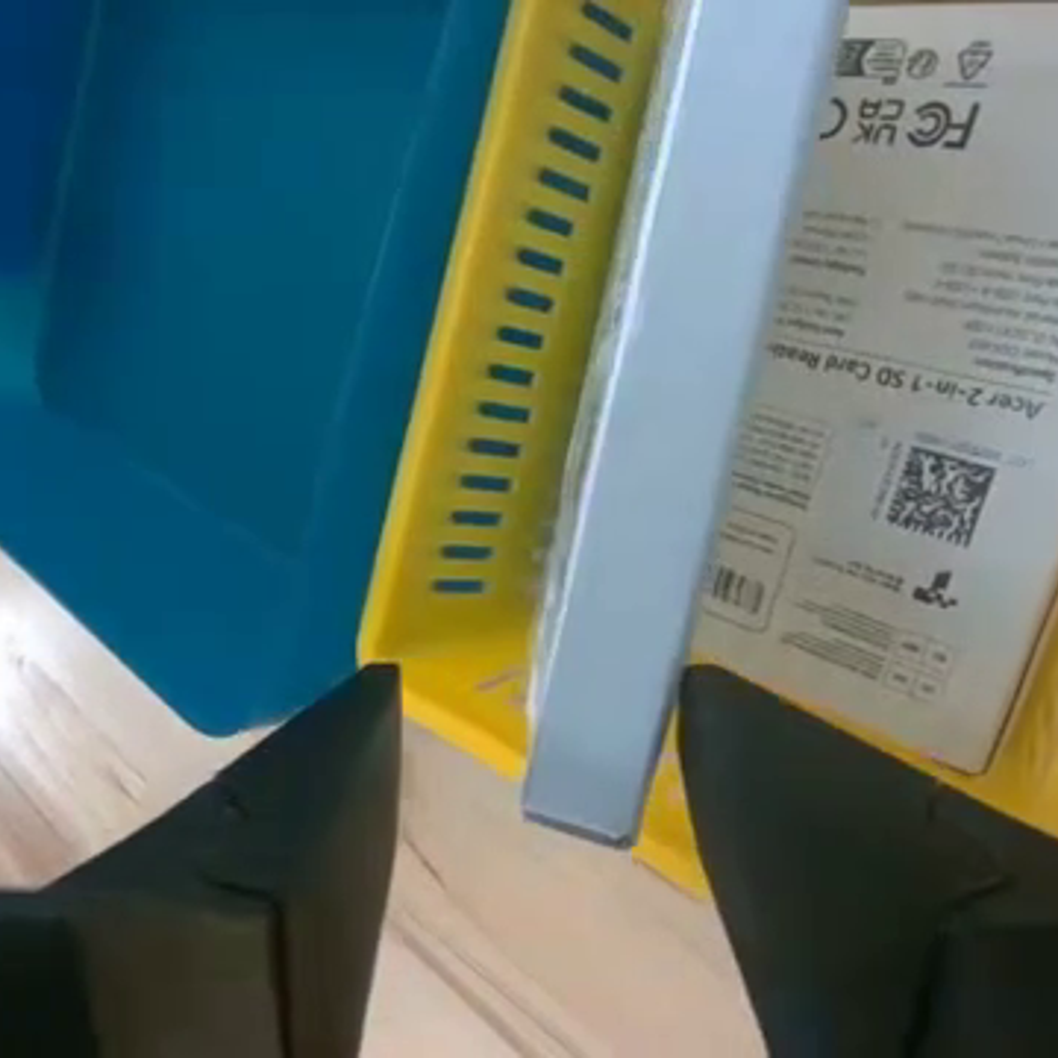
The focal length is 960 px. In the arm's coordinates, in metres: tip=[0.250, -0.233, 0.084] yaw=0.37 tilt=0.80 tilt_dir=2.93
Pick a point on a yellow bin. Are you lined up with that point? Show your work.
Yellow bin: at (492, 442)
Going straight down, the gripper lands at: (547, 694)
Offset right in the image ≈ -0.046 m
Offset up in the image ≈ 0.039 m
Image right, in the arm's axes = (cos(yaw), sin(yaw)) = (cos(0.37), sin(0.37)) = (0.932, 0.362)
Image up, in the arm's axes = (-sin(yaw), cos(yaw)) = (-0.362, 0.932)
Move = offset right * image right + offset up * image up = -0.046 * (0.932, 0.362) + 0.039 * (-0.362, 0.932) = (-0.057, 0.020) m
Target = tip + move = (0.250, -0.233) + (-0.057, 0.020) = (0.193, -0.213) m
Length of the move = sqrt((-0.057)^2 + 0.020^2) = 0.060 m
Lined up (within 0.02 m)? 0.060 >= 0.02, so no
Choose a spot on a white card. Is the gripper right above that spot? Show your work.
White card: at (965, 351)
Going straight down, the gripper lands at: (547, 694)
Offset right in the image ≈ 0.032 m
Offset up in the image ≈ 0.047 m
Image right, in the arm's axes = (cos(yaw), sin(yaw)) = (cos(0.37), sin(0.37)) = (0.932, 0.362)
Image up, in the arm's axes = (-sin(yaw), cos(yaw)) = (-0.362, 0.932)
Move = offset right * image right + offset up * image up = 0.032 * (0.932, 0.362) + 0.047 * (-0.362, 0.932) = (0.013, 0.055) m
Target = tip + move = (0.250, -0.233) + (0.013, 0.055) = (0.263, -0.178) m
Length of the move = sqrt(0.013^2 + 0.055^2) = 0.057 m
Lined up (within 0.02 m)? 0.057 >= 0.02, so no
